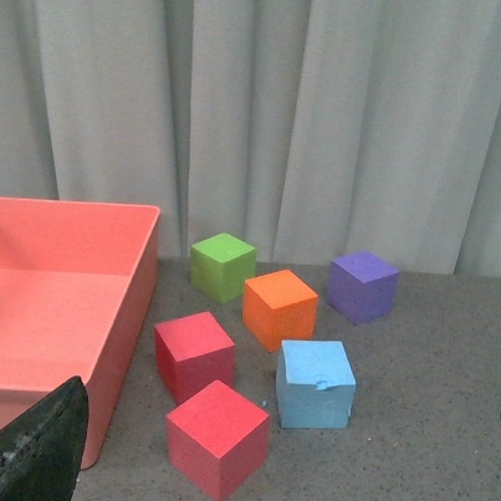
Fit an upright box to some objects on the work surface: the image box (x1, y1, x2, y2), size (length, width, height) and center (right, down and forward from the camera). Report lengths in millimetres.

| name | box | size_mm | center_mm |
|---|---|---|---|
| light blue cube | [276, 339, 356, 429] | [65, 52, 60] | [56, 129, 453] |

